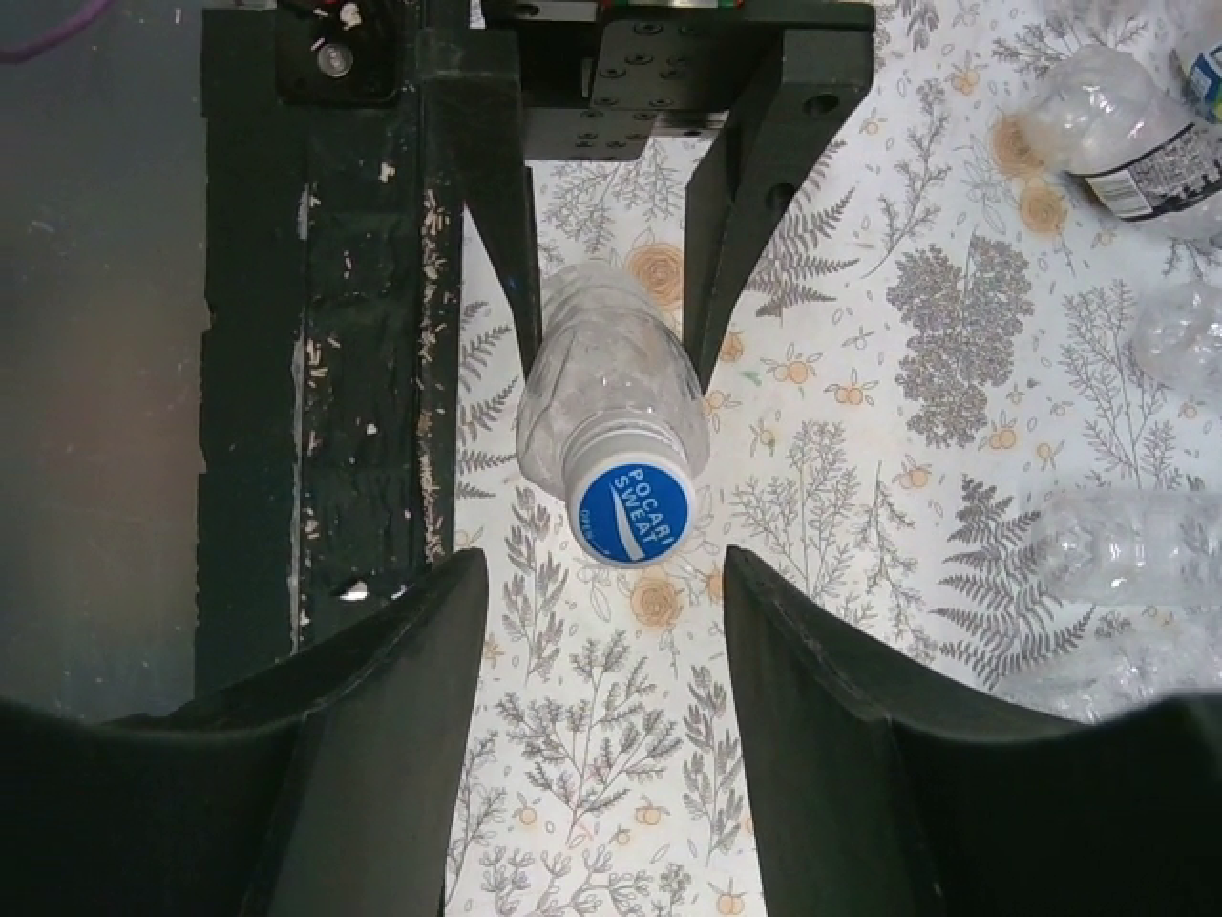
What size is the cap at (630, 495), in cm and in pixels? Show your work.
Physical span ≈ 3.5 cm
Edge pixels: (621, 421), (639, 567)
Apparent span = sqrt((639 - 621)^2 + (567 - 421)^2) = 147 px
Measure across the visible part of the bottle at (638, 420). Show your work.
Physical span ≈ 5.4 cm
Edge pixels: (523, 397), (706, 434)
Apparent span = sqrt((706 - 523)^2 + (434 - 397)^2) = 187 px
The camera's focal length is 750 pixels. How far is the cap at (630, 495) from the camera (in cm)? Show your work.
Depth = focal length * physical span / apparent span = 750 * 3.5 / 147 = 17.9 cm
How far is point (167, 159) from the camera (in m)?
0.424
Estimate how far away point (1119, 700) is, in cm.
44.0
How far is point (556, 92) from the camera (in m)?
0.202
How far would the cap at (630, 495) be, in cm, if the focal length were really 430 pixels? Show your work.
Depth = focal length * physical span / apparent span = 430 * 3.5 / 147 = 10.2 cm
